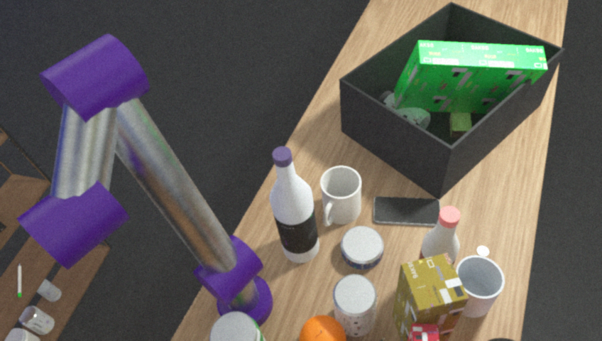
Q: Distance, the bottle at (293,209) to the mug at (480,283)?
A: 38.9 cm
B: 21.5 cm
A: A
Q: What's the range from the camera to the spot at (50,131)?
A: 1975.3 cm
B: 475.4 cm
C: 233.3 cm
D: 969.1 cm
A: C
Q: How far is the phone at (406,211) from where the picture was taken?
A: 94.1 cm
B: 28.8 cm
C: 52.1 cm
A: A
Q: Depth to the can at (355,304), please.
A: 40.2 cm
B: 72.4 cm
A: B
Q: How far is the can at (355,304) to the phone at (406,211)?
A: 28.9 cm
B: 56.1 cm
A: A
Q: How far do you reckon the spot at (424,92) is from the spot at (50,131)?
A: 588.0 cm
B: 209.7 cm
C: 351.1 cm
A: B
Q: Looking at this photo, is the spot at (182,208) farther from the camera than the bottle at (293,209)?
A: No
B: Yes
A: A
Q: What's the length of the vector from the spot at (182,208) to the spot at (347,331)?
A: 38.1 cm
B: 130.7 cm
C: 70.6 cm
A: A
